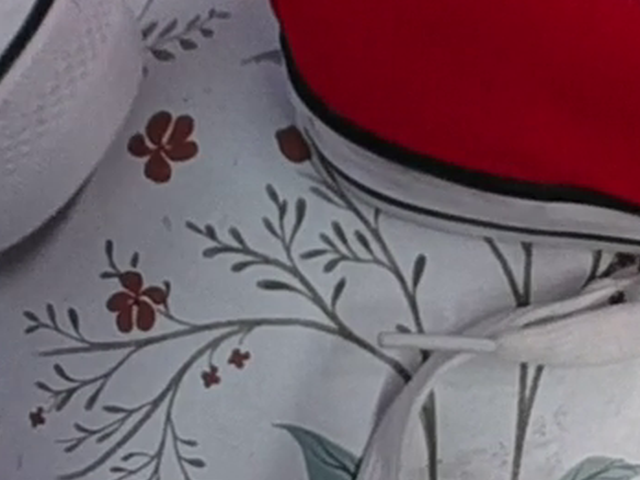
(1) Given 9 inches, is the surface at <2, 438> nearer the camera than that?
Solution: Yes.
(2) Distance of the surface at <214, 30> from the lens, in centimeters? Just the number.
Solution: 14.6
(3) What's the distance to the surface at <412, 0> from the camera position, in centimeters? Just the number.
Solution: 8.0
